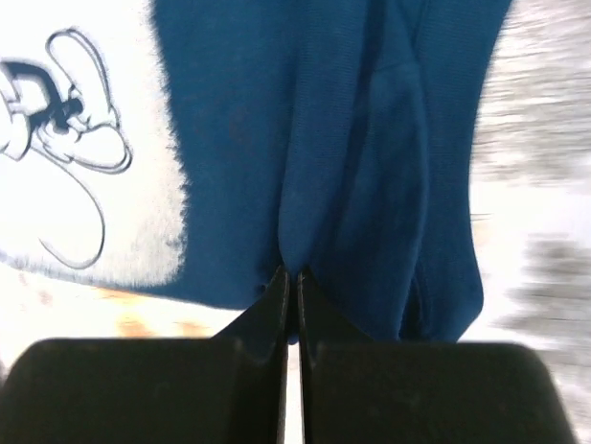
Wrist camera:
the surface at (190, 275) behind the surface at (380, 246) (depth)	3.5 centimetres.
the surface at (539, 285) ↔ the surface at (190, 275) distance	14.2 centimetres.
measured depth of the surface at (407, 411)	3.0 centimetres.
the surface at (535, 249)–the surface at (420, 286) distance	4.3 centimetres.
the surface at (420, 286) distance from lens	13.6 centimetres.
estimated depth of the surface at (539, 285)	13.5 centimetres.
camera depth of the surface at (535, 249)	13.2 centimetres.
